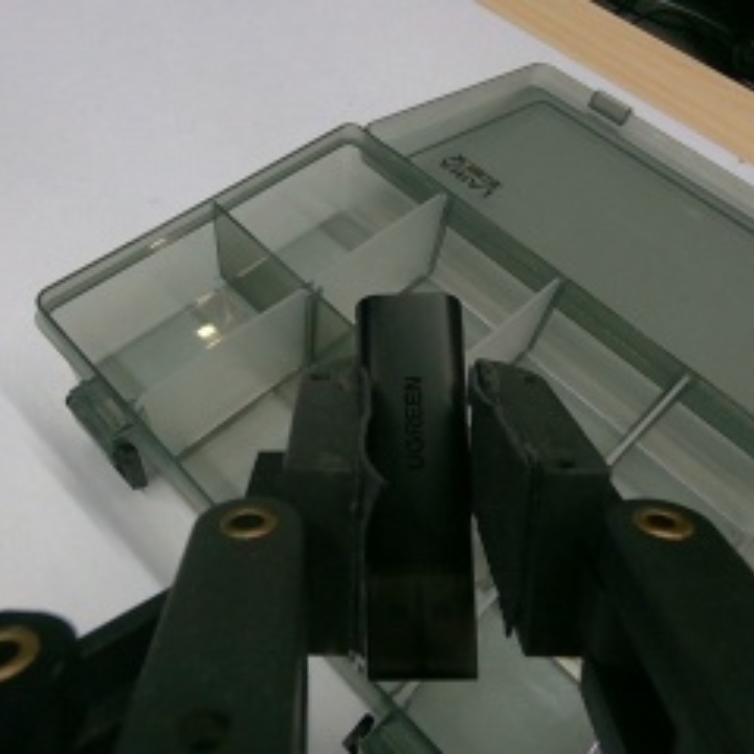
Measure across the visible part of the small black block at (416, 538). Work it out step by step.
Actual size ≈ 5.1 cm
Edges: (407, 293), (422, 679)
Size in pixels = √((422 - 407)² + (679 - 293)²) = 386 px
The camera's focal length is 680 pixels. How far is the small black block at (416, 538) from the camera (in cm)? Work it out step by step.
Distance from the camera = focal length · actual size / size in pixels = 680 · 5.1 / 386 = 9.0 cm
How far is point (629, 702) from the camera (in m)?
0.066
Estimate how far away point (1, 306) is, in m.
0.241
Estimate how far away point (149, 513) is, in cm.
20.5
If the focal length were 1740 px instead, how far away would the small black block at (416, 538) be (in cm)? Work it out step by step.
Distance from the camera = focal length · actual size / size in pixels = 1740 · 5.1 / 386 = 23.0 cm
